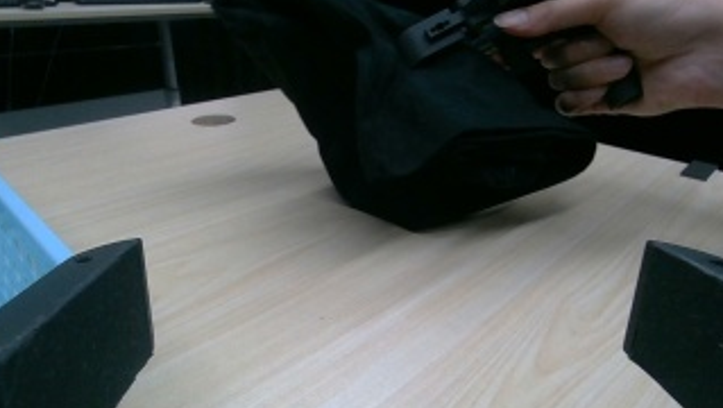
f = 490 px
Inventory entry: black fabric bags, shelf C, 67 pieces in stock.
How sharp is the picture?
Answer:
The picture is somewhat soft and grainy, with little fine detail.
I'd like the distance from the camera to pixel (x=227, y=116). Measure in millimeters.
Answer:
583
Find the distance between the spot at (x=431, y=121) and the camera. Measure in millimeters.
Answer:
290
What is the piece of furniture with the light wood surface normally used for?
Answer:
It is a table, normally used for working at or putting things on.
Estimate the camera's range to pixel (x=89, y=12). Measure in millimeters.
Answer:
1592
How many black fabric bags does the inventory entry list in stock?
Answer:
The entry lists 67 pieces in stock.
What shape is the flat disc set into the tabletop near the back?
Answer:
Round, like a circle
